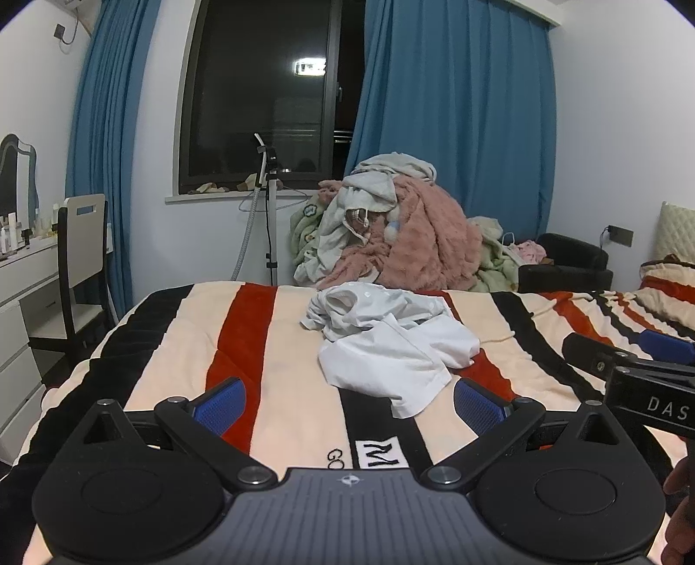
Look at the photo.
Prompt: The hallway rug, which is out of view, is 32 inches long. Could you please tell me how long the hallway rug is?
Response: 32 inches.

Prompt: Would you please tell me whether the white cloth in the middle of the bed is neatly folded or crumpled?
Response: It is crumpled.

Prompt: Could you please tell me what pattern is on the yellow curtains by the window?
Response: The curtains are plain blue, not yellow.

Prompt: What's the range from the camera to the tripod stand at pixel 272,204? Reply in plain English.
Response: The range from the camera to the tripod stand at pixel 272,204 is 53.9 inches.

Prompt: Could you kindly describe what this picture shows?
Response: A bedroom with a striped bedspread, some crumpled white clothing on the bed, a heap of clothes behind it, a dark window with curtains, and a black gripper in the foreground.

